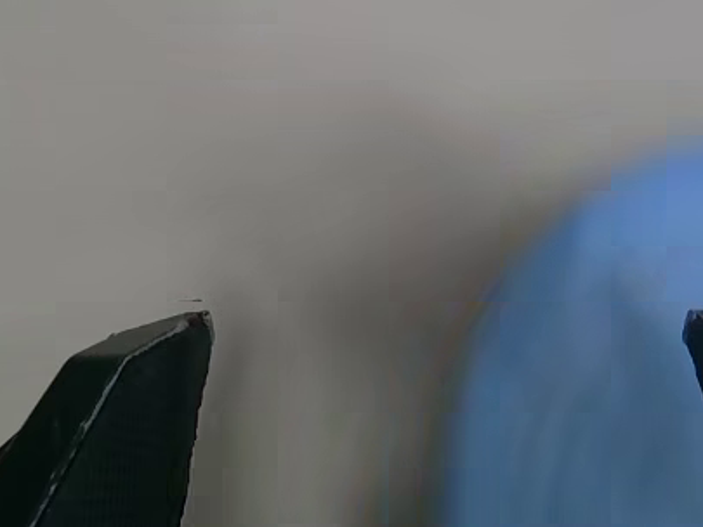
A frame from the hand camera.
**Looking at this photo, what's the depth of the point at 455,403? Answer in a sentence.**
Along the camera's viewing axis, the point at 455,403 is 11.8 cm out.

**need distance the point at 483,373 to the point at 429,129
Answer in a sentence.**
The distance separating the point at 483,373 and the point at 429,129 is roughly 6.6 cm.

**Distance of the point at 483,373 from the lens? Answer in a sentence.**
The point at 483,373 is at a depth of 11.2 cm.

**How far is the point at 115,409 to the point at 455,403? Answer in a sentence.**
Measured in 3D, the distance from the point at 115,409 to the point at 455,403 is 6.4 cm.

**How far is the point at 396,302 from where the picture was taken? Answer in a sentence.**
The distance between the camera and the point at 396,302 comes out to 12.9 cm.

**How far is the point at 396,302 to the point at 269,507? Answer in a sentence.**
Going straight from the point at 396,302 to the point at 269,507 covers 4.4 cm.

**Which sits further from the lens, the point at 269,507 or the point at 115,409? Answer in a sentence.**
In this photo, of the point at 115,409 and the point at 269,507, the more distant one is the point at 269,507.

